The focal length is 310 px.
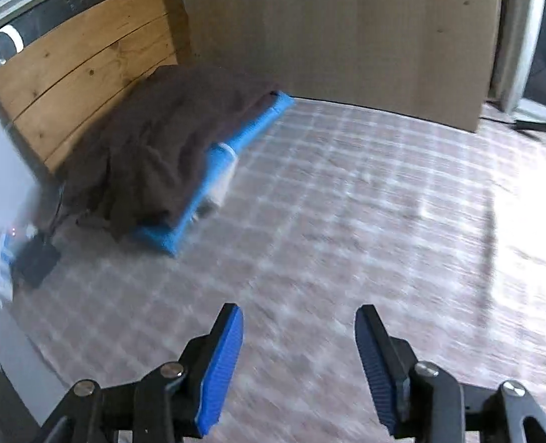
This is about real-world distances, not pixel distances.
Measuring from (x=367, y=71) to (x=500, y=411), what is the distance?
1.523 ft

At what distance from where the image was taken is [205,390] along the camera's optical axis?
71 millimetres

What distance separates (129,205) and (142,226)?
0.026 metres

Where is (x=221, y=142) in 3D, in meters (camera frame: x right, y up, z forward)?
(-0.060, 0.089, 0.339)

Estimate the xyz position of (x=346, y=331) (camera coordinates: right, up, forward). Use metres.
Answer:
(0.058, -0.087, 0.229)

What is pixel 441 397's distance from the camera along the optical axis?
57 mm

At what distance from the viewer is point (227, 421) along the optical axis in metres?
0.198

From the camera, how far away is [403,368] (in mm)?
73

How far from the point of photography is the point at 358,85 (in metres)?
0.437

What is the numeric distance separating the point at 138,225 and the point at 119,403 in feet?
0.883

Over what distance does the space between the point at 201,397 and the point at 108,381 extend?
0.796 feet

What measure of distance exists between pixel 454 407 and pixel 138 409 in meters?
0.076

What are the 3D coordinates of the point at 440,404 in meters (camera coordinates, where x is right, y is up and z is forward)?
(0.039, -0.043, 0.055)

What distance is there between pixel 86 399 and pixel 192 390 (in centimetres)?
3.0

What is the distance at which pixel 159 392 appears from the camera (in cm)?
6.5

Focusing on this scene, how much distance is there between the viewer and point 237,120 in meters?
0.351

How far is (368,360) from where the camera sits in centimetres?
9.0

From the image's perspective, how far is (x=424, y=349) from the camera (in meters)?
0.207
